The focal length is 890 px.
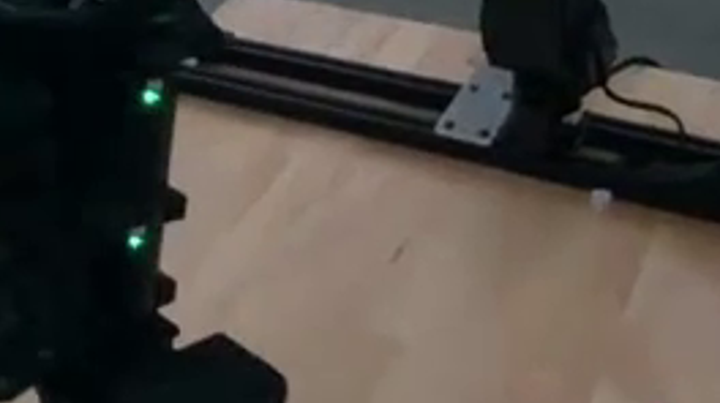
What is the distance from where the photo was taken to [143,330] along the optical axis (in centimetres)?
35.2

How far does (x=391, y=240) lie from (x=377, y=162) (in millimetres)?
97

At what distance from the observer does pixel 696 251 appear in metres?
0.648

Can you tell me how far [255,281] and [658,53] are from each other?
171.9 cm

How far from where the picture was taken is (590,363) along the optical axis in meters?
0.580

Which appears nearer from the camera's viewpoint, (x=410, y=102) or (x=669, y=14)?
(x=410, y=102)

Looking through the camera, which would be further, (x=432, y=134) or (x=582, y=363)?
(x=432, y=134)

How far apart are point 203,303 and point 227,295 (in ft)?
0.062

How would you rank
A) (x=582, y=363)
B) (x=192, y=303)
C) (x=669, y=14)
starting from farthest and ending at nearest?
(x=669, y=14) → (x=192, y=303) → (x=582, y=363)

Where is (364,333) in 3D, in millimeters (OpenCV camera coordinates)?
(3, 94, 618)

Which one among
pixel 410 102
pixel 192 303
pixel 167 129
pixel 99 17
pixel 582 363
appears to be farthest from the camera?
pixel 410 102

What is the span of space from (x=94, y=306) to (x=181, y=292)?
0.332 metres

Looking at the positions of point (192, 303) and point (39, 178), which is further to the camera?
point (192, 303)

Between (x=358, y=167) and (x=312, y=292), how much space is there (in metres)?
0.144

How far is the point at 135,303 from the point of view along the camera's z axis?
343 mm

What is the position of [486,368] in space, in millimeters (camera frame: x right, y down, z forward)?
(85, 113, 585)

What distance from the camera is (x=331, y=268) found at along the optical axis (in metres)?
0.667

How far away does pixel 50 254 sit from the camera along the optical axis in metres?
0.308

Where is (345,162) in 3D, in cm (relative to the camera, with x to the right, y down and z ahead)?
(-1.2, -3.2, 76.1)

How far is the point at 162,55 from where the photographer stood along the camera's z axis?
1.014ft

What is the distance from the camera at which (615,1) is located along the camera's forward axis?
7.584 feet

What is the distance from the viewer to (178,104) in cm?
84.2

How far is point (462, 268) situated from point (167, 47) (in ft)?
1.268
